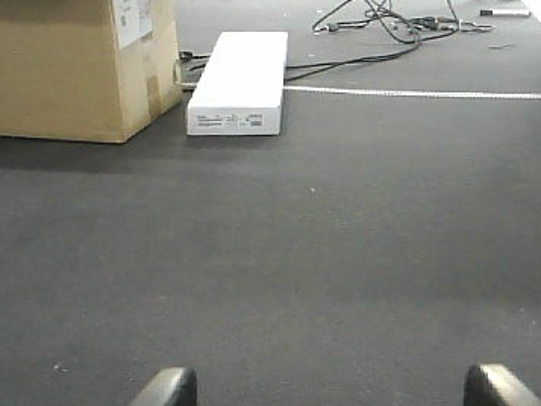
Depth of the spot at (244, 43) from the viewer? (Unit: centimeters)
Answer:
149.1 centimeters
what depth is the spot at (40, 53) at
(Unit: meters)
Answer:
1.013 meters
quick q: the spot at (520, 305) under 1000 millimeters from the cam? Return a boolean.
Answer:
true
